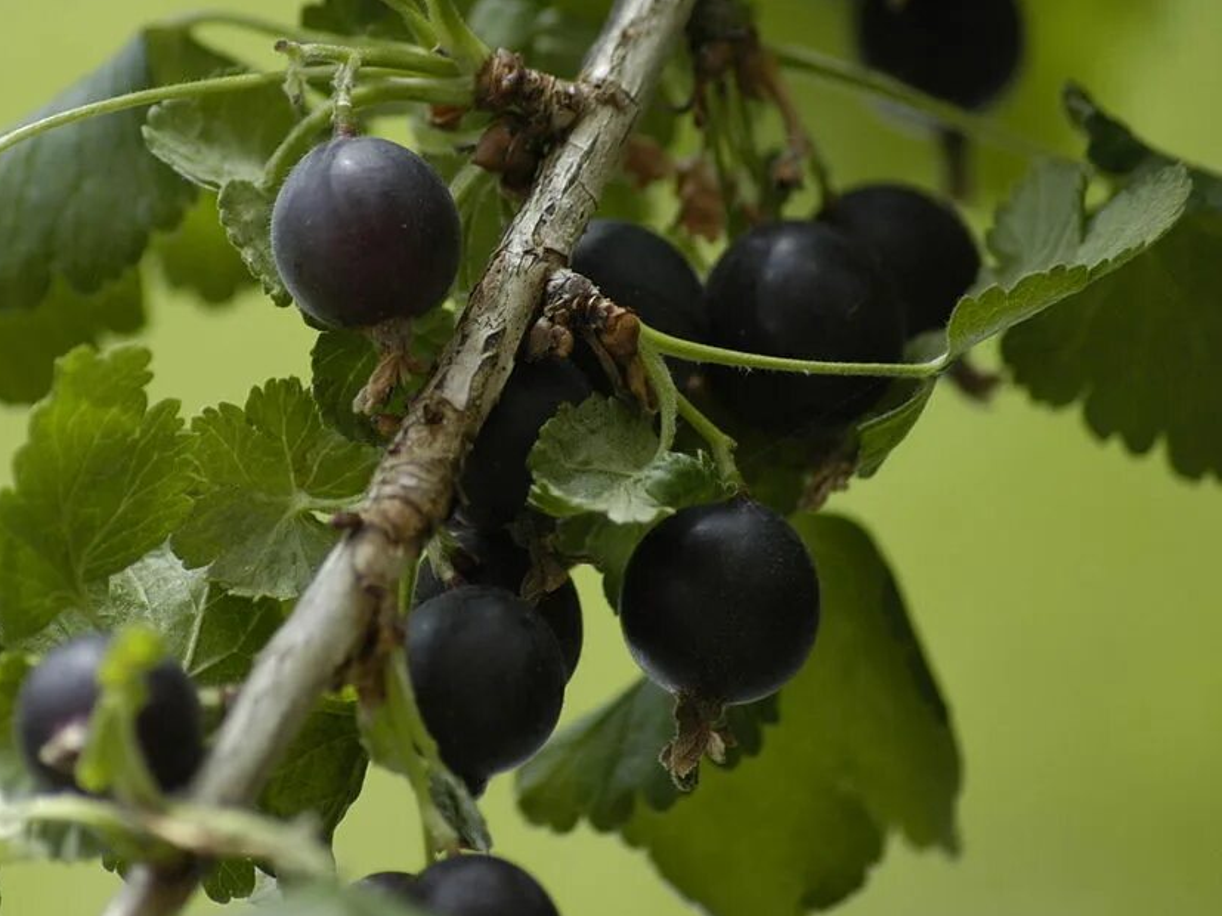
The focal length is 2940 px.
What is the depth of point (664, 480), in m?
0.177
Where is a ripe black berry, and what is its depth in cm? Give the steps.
Position in the image: (720, 602)
Endpoints: (681, 692), (761, 506)
Apparent size = sqrt((761 - 681)**2 + (692 - 506)**2) = 202 px
Actual size ~ 1.2 cm
Depth = focal length * actual size / apparent size = 2940 * 1.2 / 202 = 17.5 cm
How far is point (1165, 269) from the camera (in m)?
0.227
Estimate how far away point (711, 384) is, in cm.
20.6
